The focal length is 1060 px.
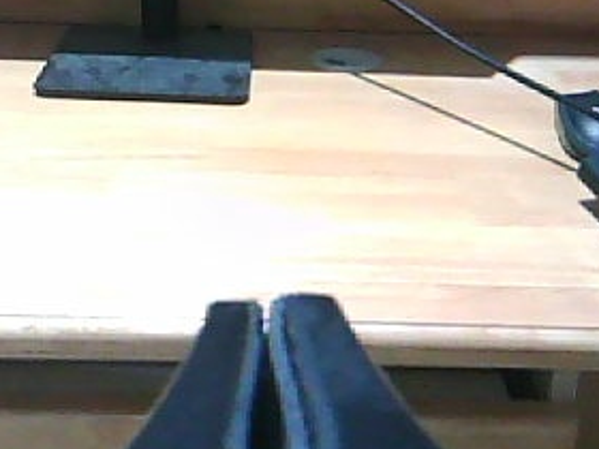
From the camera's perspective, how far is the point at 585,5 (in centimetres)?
105.0

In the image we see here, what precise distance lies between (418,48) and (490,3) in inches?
4.10

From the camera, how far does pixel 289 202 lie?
0.70m

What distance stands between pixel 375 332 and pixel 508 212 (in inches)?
5.65

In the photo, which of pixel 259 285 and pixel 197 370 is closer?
pixel 197 370

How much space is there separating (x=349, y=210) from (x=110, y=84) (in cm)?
27.0

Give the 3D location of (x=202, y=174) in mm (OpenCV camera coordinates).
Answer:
(-66, -34, 726)

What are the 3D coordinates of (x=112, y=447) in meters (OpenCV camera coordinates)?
(-0.103, 0.123, 0.604)

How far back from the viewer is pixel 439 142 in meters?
0.80

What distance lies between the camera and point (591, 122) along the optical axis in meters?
0.77

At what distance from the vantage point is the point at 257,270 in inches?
24.29

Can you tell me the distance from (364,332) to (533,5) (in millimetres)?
553

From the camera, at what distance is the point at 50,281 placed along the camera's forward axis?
0.59 metres

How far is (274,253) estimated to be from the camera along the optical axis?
63.6cm

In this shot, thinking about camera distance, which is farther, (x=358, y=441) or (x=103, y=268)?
(x=103, y=268)

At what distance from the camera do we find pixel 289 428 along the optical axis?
10.4cm

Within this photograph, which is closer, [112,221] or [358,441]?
[358,441]

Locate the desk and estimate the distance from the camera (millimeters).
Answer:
[16,212], 662 millimeters
